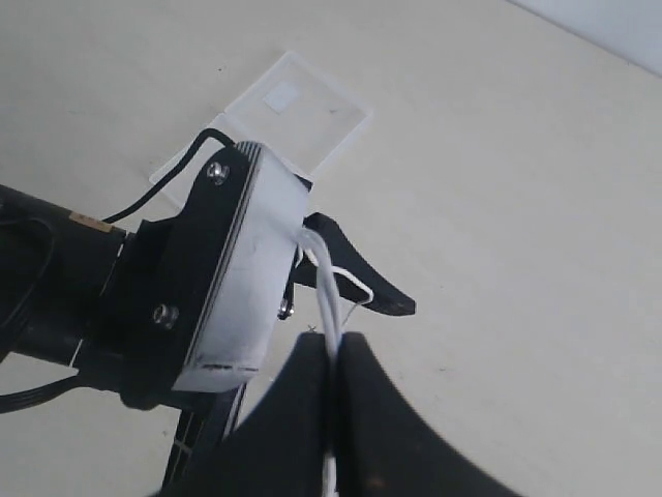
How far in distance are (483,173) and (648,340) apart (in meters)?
0.19

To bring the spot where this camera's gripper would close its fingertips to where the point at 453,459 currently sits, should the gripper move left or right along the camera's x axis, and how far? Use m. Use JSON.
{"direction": "right", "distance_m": 0.017}

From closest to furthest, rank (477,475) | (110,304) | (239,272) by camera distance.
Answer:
(477,475), (239,272), (110,304)

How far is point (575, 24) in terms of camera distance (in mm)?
520

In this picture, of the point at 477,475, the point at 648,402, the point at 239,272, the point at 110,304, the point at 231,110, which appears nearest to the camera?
the point at 477,475

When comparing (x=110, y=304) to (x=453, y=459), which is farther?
(x=110, y=304)

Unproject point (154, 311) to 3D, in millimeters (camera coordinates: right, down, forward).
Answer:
(-53, 25, 157)

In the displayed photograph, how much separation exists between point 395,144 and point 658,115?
24.8 cm

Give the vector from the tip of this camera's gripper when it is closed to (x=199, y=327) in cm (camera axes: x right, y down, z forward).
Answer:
(-3.6, -0.4, 2.5)

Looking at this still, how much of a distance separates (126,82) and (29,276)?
444 mm

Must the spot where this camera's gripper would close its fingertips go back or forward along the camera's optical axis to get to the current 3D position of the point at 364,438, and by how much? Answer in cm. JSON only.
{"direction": "back", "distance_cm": 4.5}

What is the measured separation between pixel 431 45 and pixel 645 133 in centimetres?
22.2

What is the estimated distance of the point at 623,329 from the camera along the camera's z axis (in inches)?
16.43

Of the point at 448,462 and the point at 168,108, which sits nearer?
the point at 448,462

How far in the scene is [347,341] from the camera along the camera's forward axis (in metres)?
0.11

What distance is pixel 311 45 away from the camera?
551 millimetres

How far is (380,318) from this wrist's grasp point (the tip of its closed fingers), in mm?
322

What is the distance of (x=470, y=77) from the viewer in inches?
20.49

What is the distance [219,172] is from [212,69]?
0.43 m

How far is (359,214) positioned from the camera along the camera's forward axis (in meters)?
0.47

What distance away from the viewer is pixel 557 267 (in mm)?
441

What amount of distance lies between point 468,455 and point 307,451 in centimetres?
36.7

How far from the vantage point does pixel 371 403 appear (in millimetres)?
85

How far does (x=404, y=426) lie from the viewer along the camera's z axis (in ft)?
0.26

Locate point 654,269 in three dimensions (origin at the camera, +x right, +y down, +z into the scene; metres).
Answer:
(0.274, 0.035, 0.434)

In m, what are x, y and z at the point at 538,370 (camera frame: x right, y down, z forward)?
(0.167, 0.113, 0.411)

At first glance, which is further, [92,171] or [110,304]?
[92,171]
